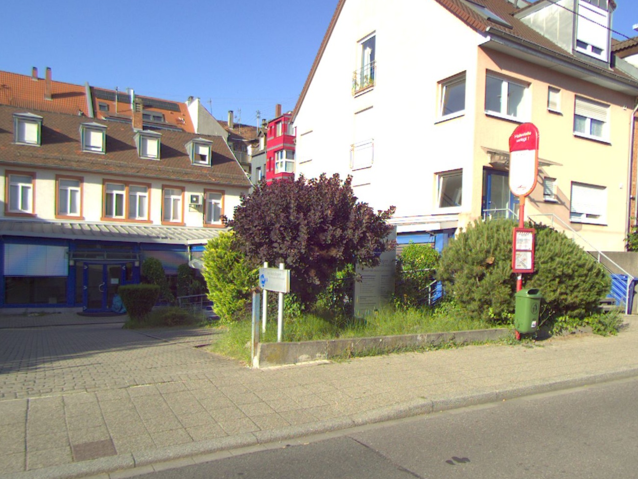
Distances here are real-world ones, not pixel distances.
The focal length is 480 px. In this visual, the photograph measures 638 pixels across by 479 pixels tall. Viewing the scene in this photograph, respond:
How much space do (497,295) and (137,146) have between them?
23806 mm

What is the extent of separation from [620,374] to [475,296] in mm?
2409

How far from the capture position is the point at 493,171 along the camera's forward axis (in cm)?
1497

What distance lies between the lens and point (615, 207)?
59.2ft

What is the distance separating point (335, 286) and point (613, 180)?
1098 cm

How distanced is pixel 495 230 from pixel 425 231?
5496mm

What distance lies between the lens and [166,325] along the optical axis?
14.4 metres

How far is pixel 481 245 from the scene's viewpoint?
28.1 feet

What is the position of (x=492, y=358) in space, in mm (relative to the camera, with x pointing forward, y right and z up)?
(6916, 2480, -1637)

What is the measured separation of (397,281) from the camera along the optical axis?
31.0 feet

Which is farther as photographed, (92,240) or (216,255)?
(92,240)

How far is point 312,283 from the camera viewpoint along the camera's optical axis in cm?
774

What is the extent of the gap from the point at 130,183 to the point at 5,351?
19.2 m

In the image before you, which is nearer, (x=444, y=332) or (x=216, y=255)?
(x=444, y=332)

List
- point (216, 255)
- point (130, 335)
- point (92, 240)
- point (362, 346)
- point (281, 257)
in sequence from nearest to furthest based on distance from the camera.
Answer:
point (362, 346)
point (281, 257)
point (130, 335)
point (216, 255)
point (92, 240)

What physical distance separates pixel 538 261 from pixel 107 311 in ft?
59.3

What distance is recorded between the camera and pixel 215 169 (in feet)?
94.7

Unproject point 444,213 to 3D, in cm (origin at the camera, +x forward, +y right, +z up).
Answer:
(1495, 383, 74)

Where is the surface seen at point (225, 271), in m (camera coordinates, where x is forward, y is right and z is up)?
(14.07, -2.74, -0.90)

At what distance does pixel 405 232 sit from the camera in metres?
14.8

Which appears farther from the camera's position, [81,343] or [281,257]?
[81,343]

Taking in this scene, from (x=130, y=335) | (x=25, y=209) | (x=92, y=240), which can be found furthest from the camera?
(x=25, y=209)

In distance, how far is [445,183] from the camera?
1841 centimetres
